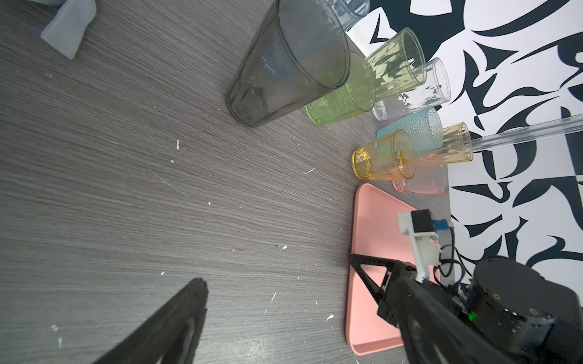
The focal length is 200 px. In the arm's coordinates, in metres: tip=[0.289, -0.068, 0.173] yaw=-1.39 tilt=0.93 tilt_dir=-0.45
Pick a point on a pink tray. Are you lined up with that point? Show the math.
Pink tray: at (379, 240)
Spot straight below the gripper: (202, 256)
Error right in the image: about 0.343 m
Error up in the image: about 0.001 m
Image right, in the arm's axes = (cos(yaw), sin(yaw)) = (cos(-1.39), sin(-1.39)) = (0.180, -0.984)
Image up, in the arm's axes = (-sin(yaw), cos(yaw)) = (0.984, 0.180)
Move = error right * image right + error up * image up = 0.343 * (0.180, -0.984) + 0.001 * (0.984, 0.180) = (0.063, -0.337) m
New position = tip + move = (0.289, -0.068) + (0.063, -0.337) = (0.352, -0.405) m
Distance to move = sqrt(0.063^2 + (-0.337)^2) = 0.343 m
Lined up (within 0.02 m)? 0.343 >= 0.02, so no
